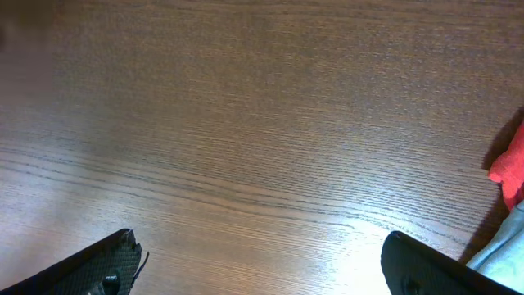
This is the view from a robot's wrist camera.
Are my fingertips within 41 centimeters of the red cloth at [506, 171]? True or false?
True

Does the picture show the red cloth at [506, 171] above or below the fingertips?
The red cloth at [506, 171] appears above the fingertips in the picture.

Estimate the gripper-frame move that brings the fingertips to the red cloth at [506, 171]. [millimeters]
Using the gripper's own axes, the move from the fingertips to the red cloth at [506, 171] is 180 millimeters to the right, 25 millimeters down and 97 millimeters forward.

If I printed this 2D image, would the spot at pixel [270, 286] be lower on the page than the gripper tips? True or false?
True.

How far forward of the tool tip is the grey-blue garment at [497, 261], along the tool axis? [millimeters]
84 millimeters ahead.

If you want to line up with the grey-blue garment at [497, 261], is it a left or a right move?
The answer is right.

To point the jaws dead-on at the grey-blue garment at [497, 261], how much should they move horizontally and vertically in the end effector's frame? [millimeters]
It's 190 millimeters to the right and 101 millimeters down in the gripper's frame.

